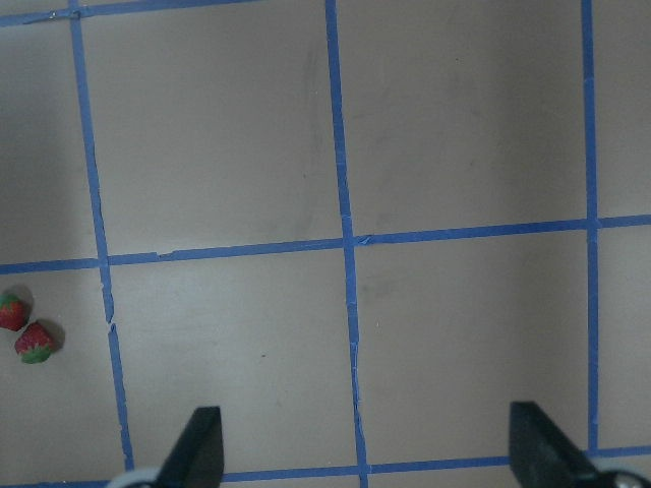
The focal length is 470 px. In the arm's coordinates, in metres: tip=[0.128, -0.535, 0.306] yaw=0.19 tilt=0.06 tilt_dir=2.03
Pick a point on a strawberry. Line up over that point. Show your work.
Strawberry: at (35, 346)
Where the gripper would land: (347, 287)
Error right in the image ≈ -0.303 m
Error up in the image ≈ -0.046 m
Image right, in the arm's axes = (cos(yaw), sin(yaw)) = (cos(0.19), sin(0.19)) = (0.982, 0.189)
Image up, in the arm's axes = (-sin(yaw), cos(yaw)) = (-0.189, 0.982)
Move = error right × image right + error up × image up = -0.303 × (0.982, 0.189) + (-0.046) × (-0.189, 0.982) = (-0.289, -0.102) m
Goal = tip + move = (0.128, -0.535) + (-0.289, -0.102) = (-0.161, -0.637) m
Length of the move = √((-0.289)² + (-0.102)²) = 0.306 m
Lined up before moving (within 0.02 m)? 0.306 ≥ 0.02, so no
